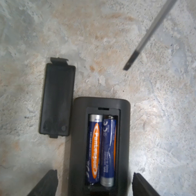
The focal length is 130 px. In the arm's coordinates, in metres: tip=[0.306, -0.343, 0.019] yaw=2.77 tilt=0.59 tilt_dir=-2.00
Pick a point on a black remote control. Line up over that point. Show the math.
Black remote control: pixel (78, 139)
Spot straight below the gripper: (93, 176)
Offset right in the image ≈ -0.011 m
Offset up in the image ≈ 0.026 m
Image right, in the arm's axes = (cos(yaw), sin(yaw)) = (cos(2.77), sin(2.77)) = (-0.932, 0.363)
Image up, in the arm's axes = (-sin(yaw), cos(yaw)) = (-0.363, -0.932)
Move = offset right * image right + offset up * image up = -0.011 * (-0.932, 0.363) + 0.026 * (-0.363, -0.932) = (0.001, -0.028) m
Goal = tip + move = (0.306, -0.343) + (0.001, -0.028) = (0.307, -0.371) m
Distance to move = sqrt(0.001^2 + (-0.028)^2) = 0.028 m
Lined up before moving (within 0.02 m)? 0.028 >= 0.02, so no
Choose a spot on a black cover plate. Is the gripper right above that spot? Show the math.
Black cover plate: pixel (58, 100)
Spot straight below the gripper: (93, 176)
Offset right in the image ≈ -0.028 m
Offset up in the image ≈ 0.053 m
Image right, in the arm's axes = (cos(yaw), sin(yaw)) = (cos(2.77), sin(2.77)) = (-0.932, 0.363)
Image up, in the arm's axes = (-sin(yaw), cos(yaw)) = (-0.363, -0.932)
Move = offset right * image right + offset up * image up = -0.028 * (-0.932, 0.363) + 0.053 * (-0.363, -0.932) = (0.007, -0.060) m
Goal = tip + move = (0.306, -0.343) + (0.007, -0.060) = (0.313, -0.403) m
Distance to move = sqrt(0.007^2 + (-0.060)^2) = 0.060 m
Lined up (within 0.02 m)? 0.060 >= 0.02, so no
